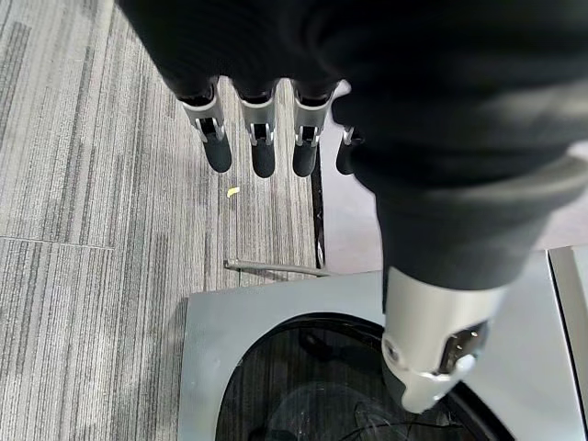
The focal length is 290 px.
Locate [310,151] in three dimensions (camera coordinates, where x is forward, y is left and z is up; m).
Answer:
(0.174, -0.006, 0.052)

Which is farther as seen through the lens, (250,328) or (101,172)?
(101,172)

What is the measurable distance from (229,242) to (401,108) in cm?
77.1

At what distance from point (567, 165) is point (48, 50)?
853mm

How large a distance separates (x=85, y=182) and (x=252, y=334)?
0.454m

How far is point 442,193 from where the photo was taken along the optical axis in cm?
6.9

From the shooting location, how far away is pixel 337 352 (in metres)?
0.373

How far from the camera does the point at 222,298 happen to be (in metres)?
0.575

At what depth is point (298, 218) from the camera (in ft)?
3.415

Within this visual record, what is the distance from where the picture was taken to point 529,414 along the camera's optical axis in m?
0.259

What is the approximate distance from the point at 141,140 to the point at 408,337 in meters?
0.760

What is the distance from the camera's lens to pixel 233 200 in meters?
0.843

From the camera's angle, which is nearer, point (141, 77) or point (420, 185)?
point (420, 185)

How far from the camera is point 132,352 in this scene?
0.574 meters

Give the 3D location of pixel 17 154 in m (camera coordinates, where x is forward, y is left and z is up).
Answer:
(0.510, 0.503, 0.147)

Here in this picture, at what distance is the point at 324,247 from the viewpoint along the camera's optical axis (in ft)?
3.502

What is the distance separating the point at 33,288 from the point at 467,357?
641mm

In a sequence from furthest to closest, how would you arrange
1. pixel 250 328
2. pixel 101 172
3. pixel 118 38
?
pixel 118 38, pixel 101 172, pixel 250 328

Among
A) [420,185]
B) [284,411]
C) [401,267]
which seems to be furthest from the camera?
[284,411]

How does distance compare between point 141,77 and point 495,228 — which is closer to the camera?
point 495,228

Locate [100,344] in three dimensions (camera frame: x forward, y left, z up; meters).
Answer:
(0.540, 0.373, -0.202)

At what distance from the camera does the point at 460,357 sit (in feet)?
0.332

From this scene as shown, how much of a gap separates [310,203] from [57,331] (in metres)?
0.829
